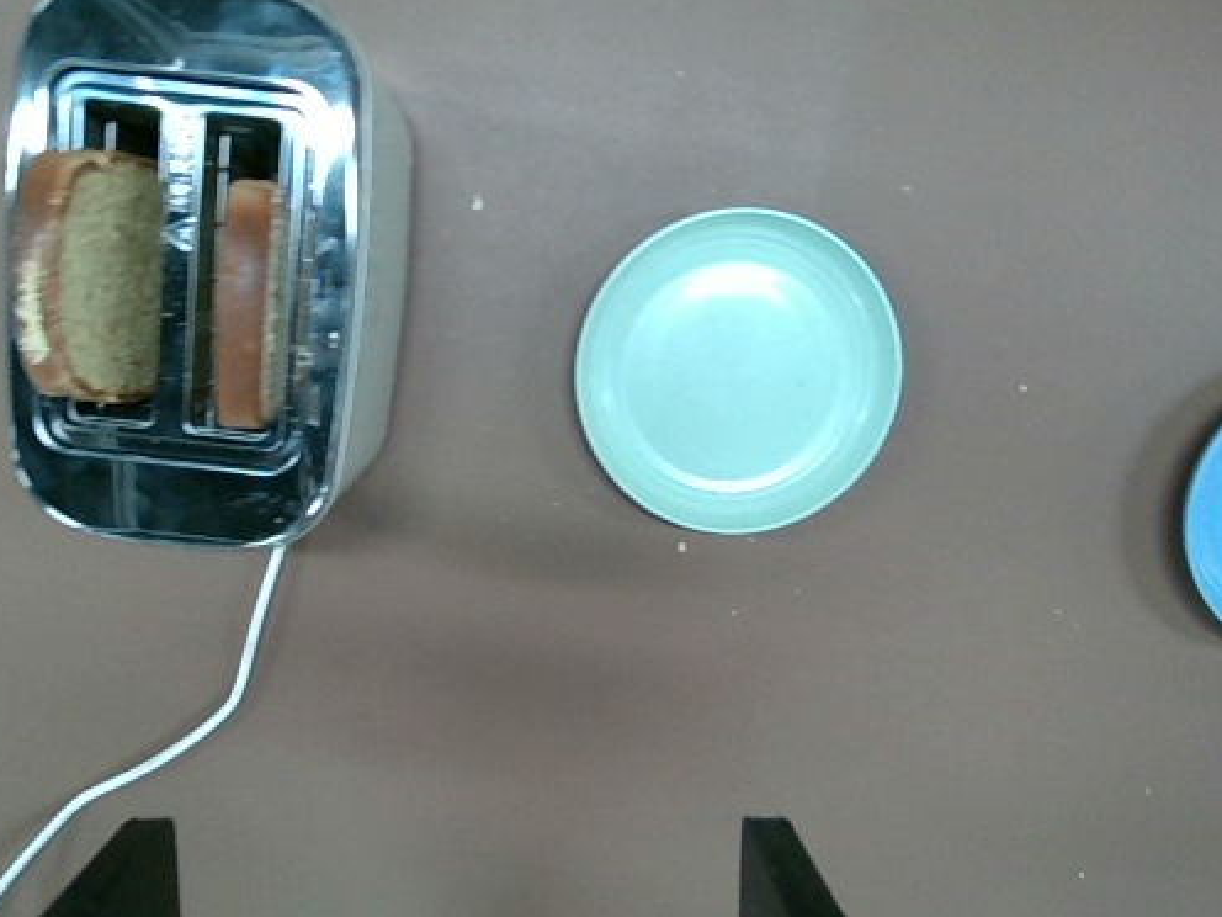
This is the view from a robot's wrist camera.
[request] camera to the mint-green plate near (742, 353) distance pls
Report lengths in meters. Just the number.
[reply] 0.598
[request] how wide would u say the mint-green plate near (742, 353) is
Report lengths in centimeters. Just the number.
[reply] 20.0
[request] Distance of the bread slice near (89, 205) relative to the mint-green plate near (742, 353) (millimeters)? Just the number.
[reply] 380
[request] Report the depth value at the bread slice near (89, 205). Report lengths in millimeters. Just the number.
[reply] 387
